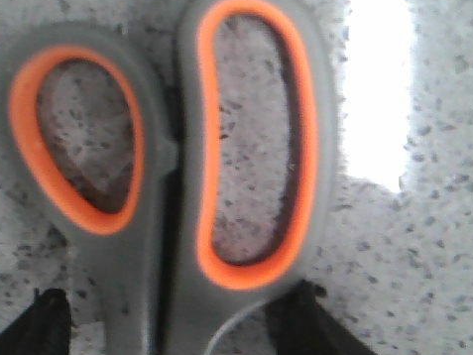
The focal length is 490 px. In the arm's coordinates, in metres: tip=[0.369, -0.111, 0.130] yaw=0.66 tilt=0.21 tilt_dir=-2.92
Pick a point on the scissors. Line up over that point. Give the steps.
Scissors: at (171, 294)
Spot straight below the gripper: (179, 314)
Error right in the picture ~ -0.003 m
Error up in the picture ~ 0.005 m
Picture right, in the arm's axes = (cos(yaw), sin(yaw)) = (cos(0.66), sin(0.66)) = (0.790, 0.613)
Picture up, in the arm's axes = (-sin(yaw), cos(yaw)) = (-0.613, 0.790)
Move = error right * picture right + error up * picture up = -0.003 * (0.790, 0.613) + 0.005 * (-0.613, 0.790) = (-0.005, 0.002) m
Goal = tip + move = (0.369, -0.111) + (-0.005, 0.002) = (0.364, -0.109) m
Length of the move = sqrt((-0.005)**2 + 0.002**2) = 0.005 m
Already lined up (within 0.02 m)? 0.005 < 0.02, so yes
